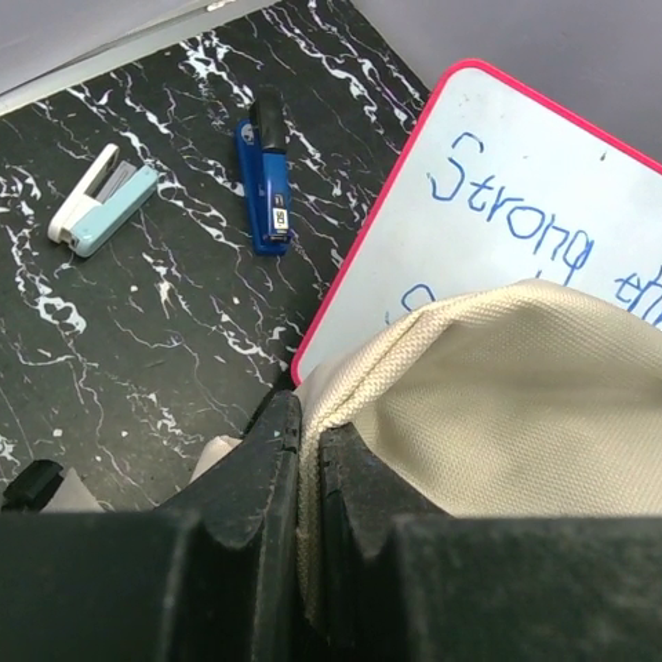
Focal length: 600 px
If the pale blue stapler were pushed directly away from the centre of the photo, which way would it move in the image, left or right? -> left
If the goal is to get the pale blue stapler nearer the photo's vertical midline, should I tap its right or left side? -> left
